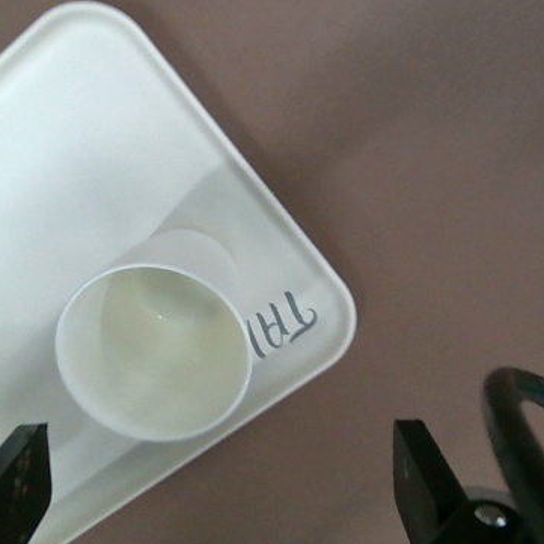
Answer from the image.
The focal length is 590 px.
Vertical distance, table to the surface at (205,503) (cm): 0
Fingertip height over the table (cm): 14
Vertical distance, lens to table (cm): 29
